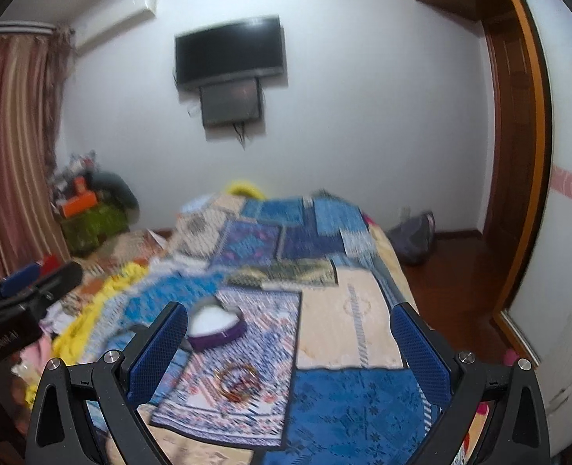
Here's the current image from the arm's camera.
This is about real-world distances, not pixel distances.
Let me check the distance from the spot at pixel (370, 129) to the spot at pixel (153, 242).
About 4.9 ft, straight-line.
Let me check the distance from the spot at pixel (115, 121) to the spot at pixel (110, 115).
About 0.3 ft, straight-line.
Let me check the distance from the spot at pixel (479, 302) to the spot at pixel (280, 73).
About 6.2 ft, straight-line.
